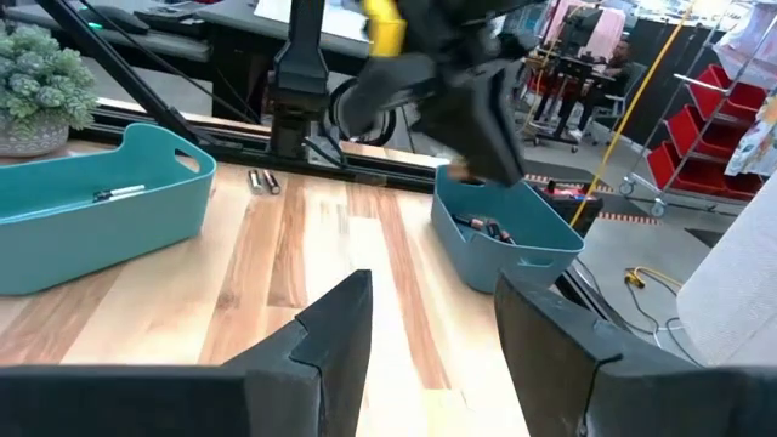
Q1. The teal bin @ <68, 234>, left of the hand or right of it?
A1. left

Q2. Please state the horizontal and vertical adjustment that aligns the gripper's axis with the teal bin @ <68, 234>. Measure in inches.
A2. left by 10.2, down by 2.3

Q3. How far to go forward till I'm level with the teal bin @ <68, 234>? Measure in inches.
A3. 7.0

